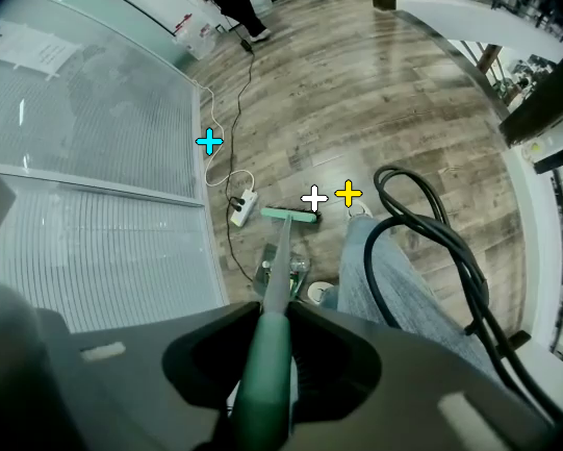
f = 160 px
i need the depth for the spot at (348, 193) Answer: 69.5 centimeters.
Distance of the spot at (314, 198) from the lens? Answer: 75.4 centimeters.
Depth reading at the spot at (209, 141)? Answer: 107.3 centimeters.
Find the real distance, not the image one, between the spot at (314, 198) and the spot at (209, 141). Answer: 93.8 centimeters.
